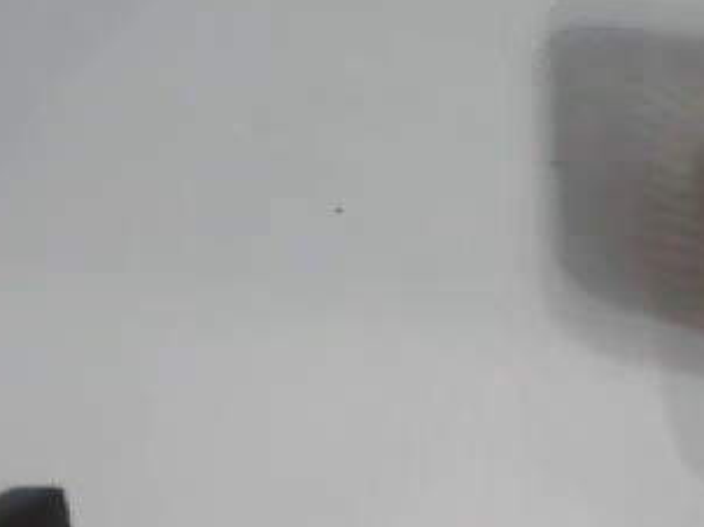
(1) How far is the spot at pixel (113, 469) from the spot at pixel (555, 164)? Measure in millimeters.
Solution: About 227 mm
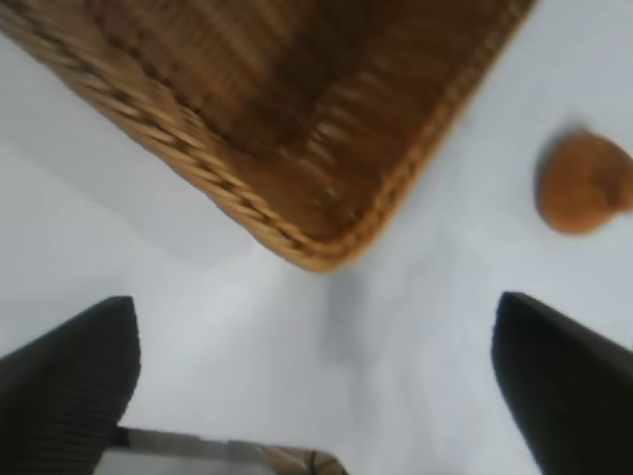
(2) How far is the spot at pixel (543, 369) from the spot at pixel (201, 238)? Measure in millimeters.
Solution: About 234 mm
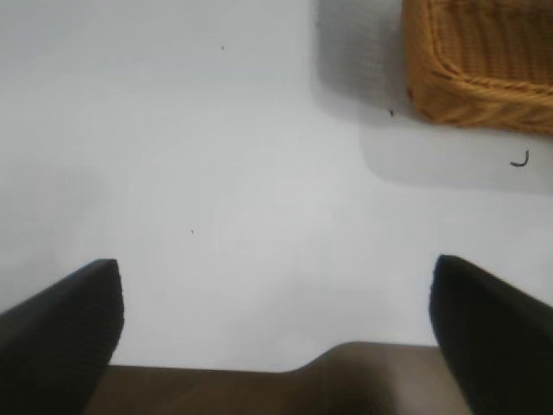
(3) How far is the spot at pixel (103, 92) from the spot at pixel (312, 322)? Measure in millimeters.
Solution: About 264 mm
